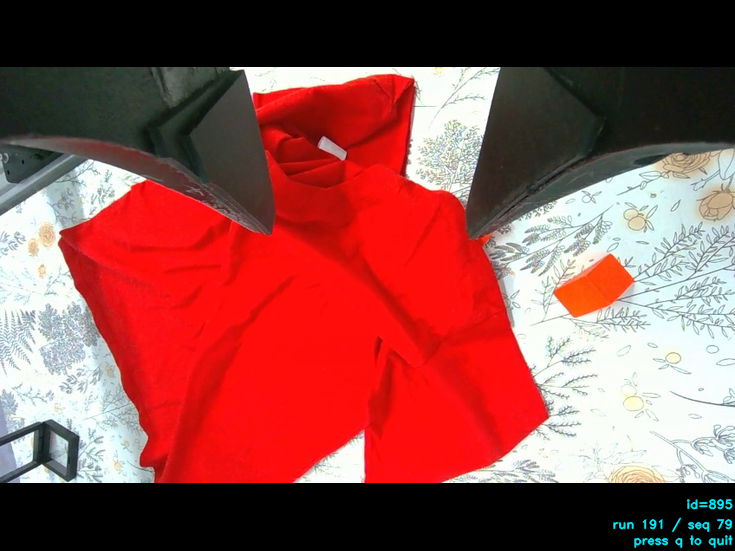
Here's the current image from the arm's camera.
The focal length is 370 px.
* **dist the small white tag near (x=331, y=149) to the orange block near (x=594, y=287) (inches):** 9.1
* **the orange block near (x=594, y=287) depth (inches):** 10.1
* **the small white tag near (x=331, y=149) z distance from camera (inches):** 12.7
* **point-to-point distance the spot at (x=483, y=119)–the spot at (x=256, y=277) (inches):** 10.0
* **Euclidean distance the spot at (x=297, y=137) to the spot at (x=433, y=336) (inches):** 7.7
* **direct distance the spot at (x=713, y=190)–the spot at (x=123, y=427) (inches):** 26.0
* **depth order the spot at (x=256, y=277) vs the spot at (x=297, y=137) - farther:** spot at (x=256, y=277)
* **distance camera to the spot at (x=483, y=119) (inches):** 11.6
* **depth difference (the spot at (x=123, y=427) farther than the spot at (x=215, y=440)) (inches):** 2.8
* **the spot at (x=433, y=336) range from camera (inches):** 11.6
